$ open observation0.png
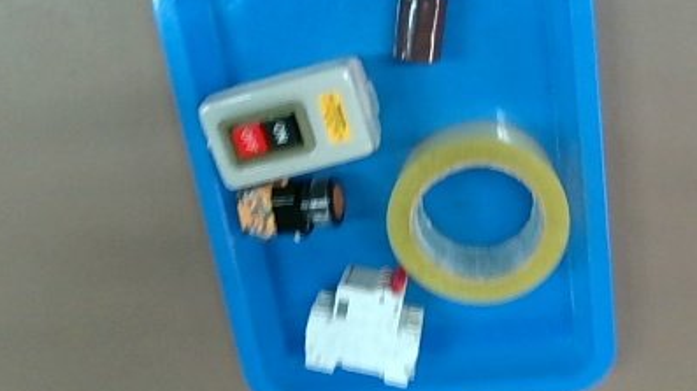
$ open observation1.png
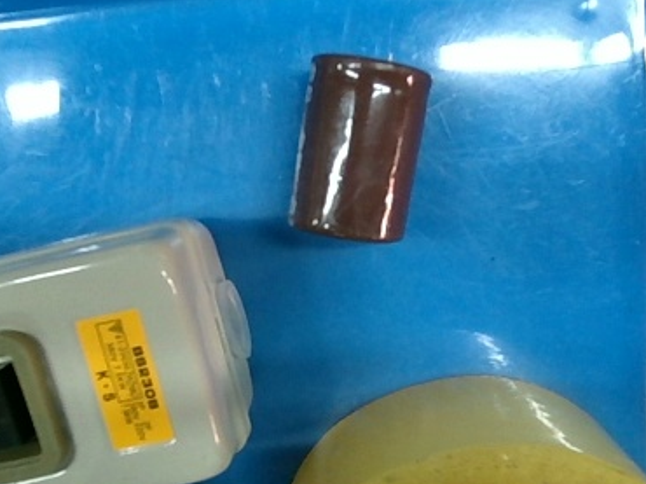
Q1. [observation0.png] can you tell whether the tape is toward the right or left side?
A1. right

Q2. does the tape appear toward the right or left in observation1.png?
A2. right

